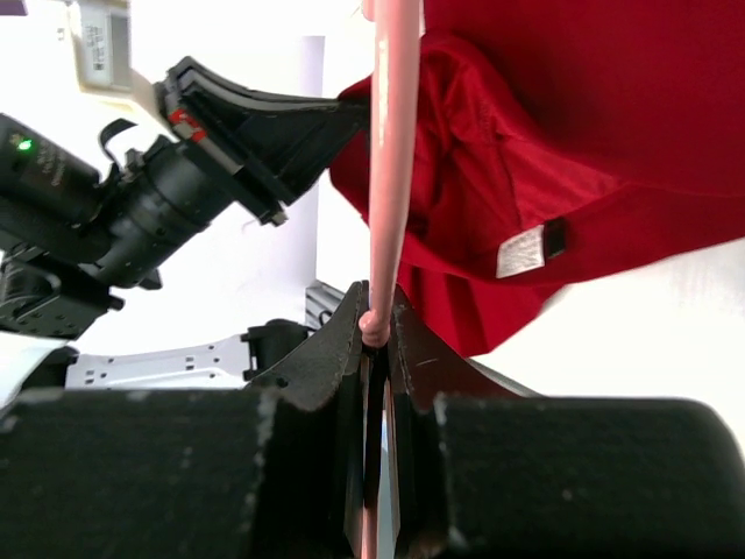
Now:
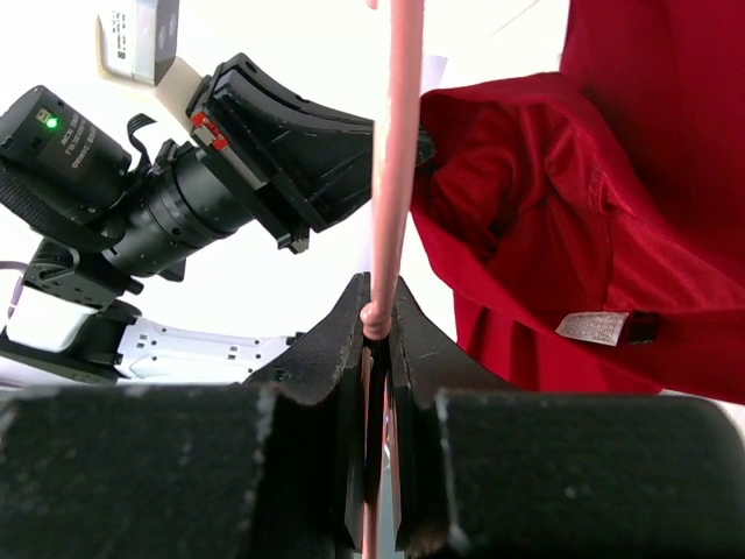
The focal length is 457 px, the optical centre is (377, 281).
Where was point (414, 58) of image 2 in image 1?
moved
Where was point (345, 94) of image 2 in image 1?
hidden
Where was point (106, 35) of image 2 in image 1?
moved
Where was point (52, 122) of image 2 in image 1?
moved
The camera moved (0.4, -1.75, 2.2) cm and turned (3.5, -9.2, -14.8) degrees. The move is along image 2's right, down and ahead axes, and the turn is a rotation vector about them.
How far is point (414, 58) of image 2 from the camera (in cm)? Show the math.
In image 1: it moved, so can't triangulate
Estimated depth ≈ 6.5 cm
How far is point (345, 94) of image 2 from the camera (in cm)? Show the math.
In image 1: hidden, so can't triangulate
Estimated depth ≈ 82.2 cm
